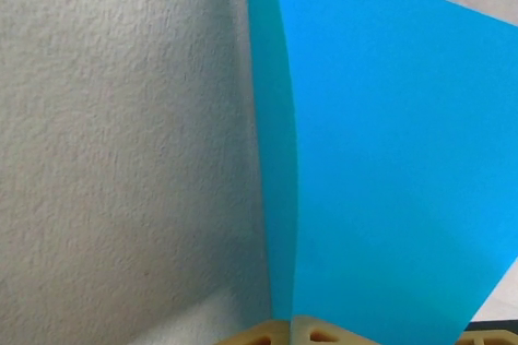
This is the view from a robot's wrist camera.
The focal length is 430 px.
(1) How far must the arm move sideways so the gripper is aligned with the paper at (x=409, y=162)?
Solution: right 2.8 cm
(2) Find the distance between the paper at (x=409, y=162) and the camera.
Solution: ~9.8 cm
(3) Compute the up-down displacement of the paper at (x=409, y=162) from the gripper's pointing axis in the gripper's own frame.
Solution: up 3.3 cm
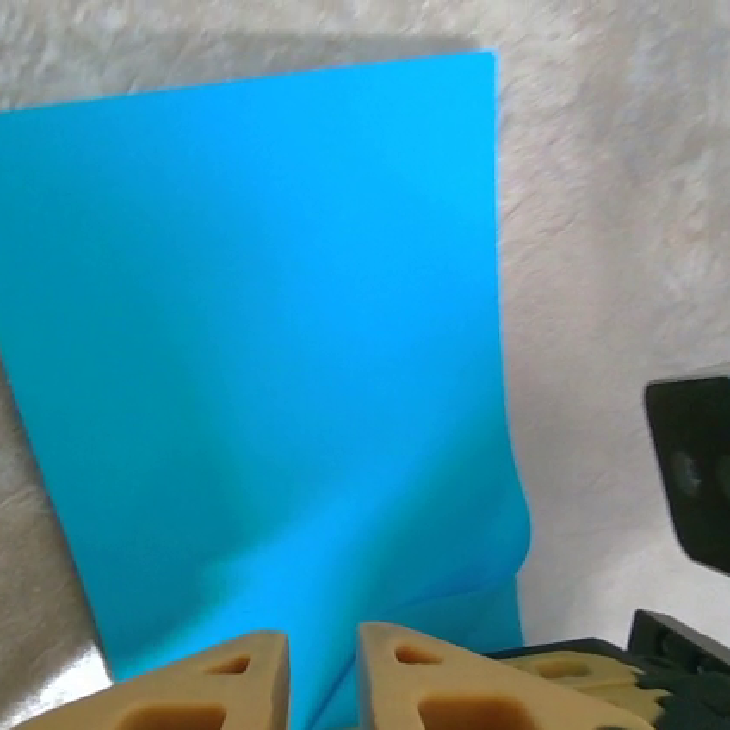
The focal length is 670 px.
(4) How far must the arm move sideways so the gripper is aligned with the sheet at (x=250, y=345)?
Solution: left 1.0 cm
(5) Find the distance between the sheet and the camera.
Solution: ~10.2 cm
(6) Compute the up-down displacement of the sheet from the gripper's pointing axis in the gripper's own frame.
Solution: up 3.6 cm
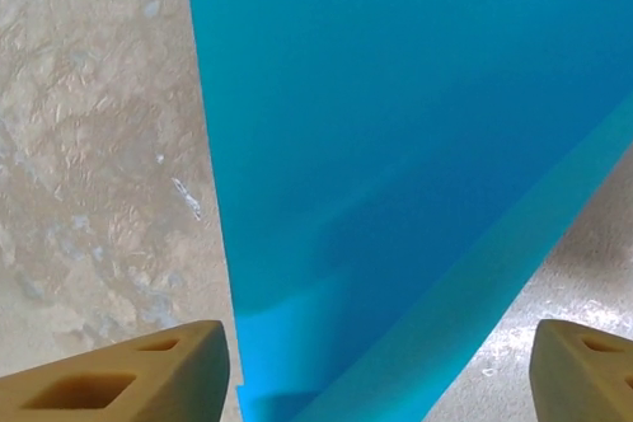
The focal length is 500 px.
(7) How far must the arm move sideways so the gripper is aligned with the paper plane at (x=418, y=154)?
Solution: right 0.7 cm
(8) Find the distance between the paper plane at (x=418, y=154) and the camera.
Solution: ~9.8 cm
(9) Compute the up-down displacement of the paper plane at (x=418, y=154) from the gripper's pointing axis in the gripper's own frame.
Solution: up 3.0 cm
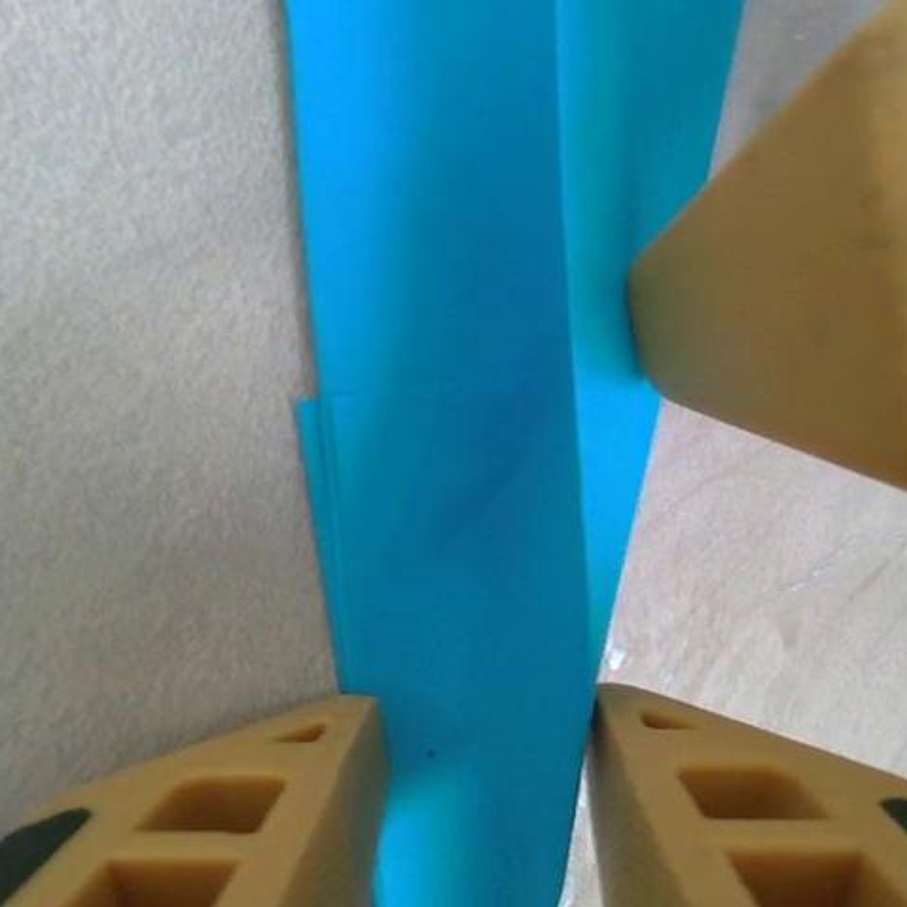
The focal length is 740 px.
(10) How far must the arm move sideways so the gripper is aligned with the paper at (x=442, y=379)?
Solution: left 0.4 cm
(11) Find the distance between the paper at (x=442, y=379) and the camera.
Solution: ~8.9 cm
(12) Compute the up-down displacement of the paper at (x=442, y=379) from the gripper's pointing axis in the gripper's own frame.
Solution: up 4.0 cm
